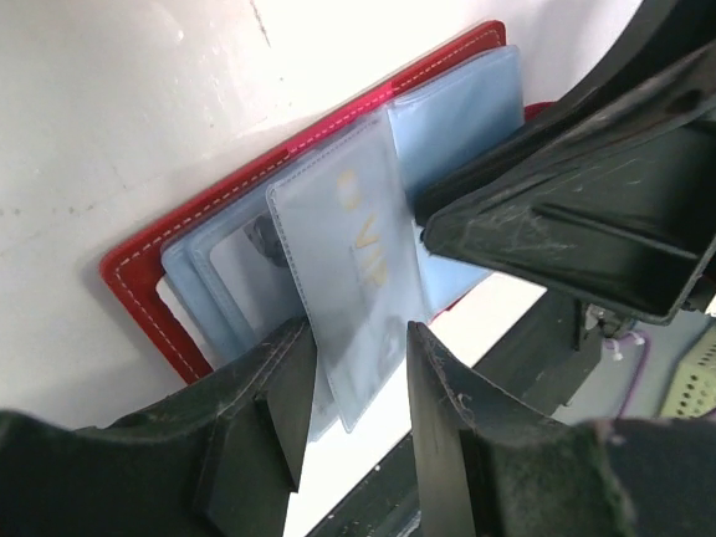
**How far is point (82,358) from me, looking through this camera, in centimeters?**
I'd estimate 12.3 cm.

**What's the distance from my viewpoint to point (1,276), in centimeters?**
I'd say 10.6 cm.

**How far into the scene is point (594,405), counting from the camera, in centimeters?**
Its depth is about 43.8 cm.

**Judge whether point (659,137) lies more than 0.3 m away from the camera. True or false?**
False.

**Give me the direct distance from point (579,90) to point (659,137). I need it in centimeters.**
It comes to 4.3 cm.

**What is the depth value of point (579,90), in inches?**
Roughly 6.7 in.

